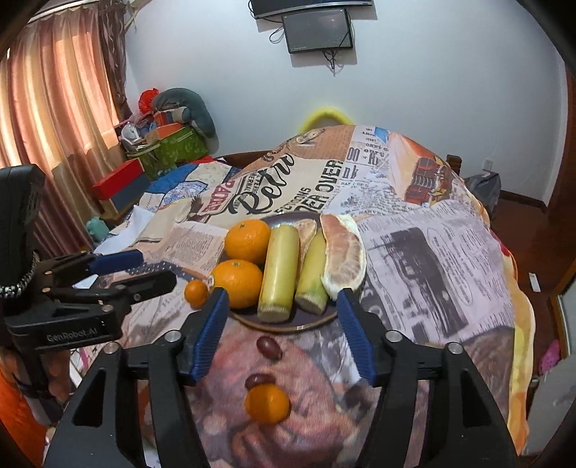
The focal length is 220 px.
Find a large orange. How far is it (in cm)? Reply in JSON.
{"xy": [238, 277], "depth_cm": 22.5}
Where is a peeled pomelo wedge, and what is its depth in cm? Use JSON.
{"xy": [345, 269], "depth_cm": 22.9}
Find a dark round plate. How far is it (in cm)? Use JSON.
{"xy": [301, 320], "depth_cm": 22.2}
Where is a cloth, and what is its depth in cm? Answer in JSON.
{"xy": [373, 174], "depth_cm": 48.3}
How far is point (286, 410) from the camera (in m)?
0.142
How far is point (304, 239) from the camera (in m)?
0.279
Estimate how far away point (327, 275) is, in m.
0.222
